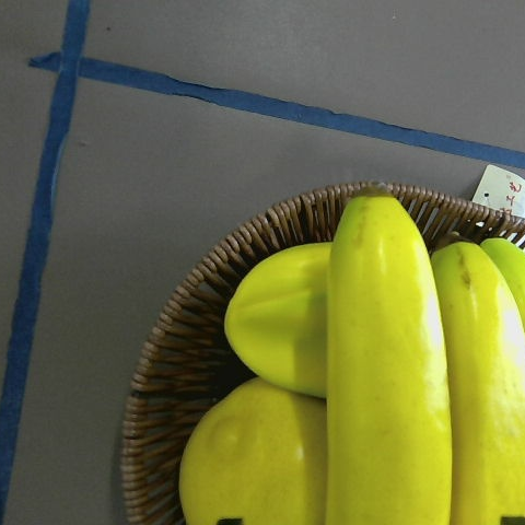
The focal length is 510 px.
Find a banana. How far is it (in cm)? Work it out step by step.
Position in the image: (389, 423)
Edge pixels: (328, 355), (444, 355)
Apparent span = 444 - 328 = 116 px
True span ≈ 3.8 cm
Depth = focal length · true span / apparent span = 510 · 3.8 / 116 = 16.7 cm
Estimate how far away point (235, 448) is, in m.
0.196
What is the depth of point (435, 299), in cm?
17.1
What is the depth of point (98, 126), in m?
0.246
